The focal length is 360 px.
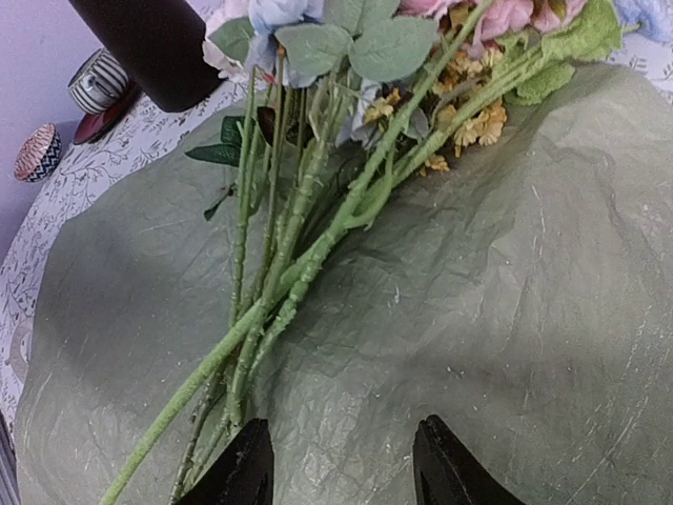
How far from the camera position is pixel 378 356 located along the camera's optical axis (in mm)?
144

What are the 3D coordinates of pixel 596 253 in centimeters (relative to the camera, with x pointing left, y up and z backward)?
(-11.0, -0.1, -12.5)

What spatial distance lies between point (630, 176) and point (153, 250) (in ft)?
0.98

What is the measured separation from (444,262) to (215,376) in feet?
0.38

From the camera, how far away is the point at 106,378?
0.663 ft

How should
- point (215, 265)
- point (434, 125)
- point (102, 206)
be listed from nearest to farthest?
point (434, 125)
point (215, 265)
point (102, 206)

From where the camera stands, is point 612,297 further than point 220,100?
No

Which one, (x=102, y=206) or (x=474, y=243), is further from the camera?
(x=102, y=206)

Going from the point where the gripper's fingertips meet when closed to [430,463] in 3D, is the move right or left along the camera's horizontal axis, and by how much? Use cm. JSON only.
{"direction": "right", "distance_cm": 2.3}

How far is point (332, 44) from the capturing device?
0.15m

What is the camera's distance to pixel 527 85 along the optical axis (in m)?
0.17

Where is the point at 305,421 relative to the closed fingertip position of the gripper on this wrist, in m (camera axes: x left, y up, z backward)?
(0.016, -0.024, -0.053)

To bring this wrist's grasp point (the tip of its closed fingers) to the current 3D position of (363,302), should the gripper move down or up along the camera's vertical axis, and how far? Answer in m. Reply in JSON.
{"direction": "up", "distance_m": 0.029}

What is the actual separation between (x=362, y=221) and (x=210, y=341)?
11.5 cm

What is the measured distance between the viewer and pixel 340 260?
18.1 centimetres

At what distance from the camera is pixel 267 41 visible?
167 mm

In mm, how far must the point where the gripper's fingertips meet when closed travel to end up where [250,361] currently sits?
59

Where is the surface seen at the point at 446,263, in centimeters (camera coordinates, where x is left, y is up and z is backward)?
(-4.7, -0.6, -15.0)

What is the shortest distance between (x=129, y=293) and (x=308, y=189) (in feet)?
0.57

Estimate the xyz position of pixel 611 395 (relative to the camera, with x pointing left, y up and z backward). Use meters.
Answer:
(-0.112, -0.060, -0.109)

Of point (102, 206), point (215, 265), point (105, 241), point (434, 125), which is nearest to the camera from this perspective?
point (434, 125)

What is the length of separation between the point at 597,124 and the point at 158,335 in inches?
10.85

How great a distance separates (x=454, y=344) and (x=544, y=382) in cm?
4.3

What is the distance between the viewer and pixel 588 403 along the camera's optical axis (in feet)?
0.37

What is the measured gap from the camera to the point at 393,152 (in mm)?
152

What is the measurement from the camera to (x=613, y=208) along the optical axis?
4.86 inches

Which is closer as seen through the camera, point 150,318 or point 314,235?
point 314,235
